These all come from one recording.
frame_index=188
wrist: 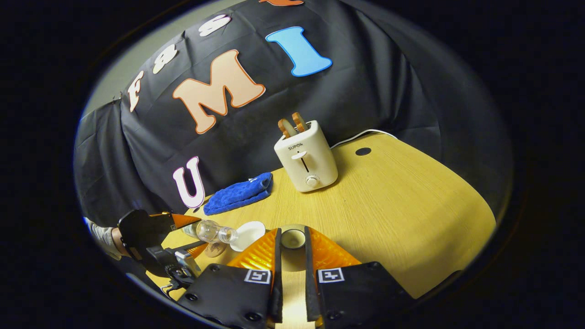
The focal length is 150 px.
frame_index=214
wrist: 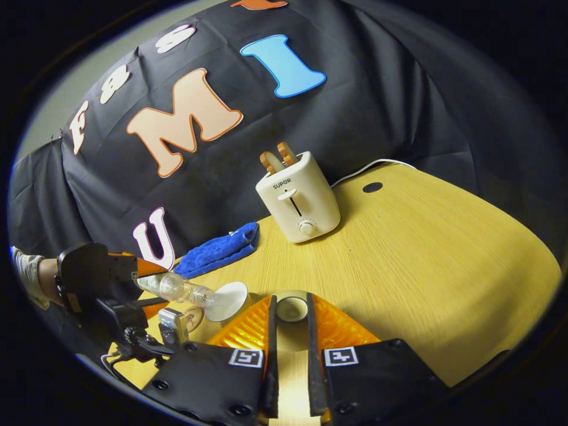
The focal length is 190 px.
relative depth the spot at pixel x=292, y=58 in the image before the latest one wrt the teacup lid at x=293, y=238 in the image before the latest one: 0.300 m
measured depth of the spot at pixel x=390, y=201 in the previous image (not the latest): 0.229 m
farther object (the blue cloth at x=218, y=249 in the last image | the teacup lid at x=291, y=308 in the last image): The blue cloth
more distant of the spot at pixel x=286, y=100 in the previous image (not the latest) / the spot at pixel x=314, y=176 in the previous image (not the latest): The spot at pixel x=286, y=100 in the previous image (not the latest)
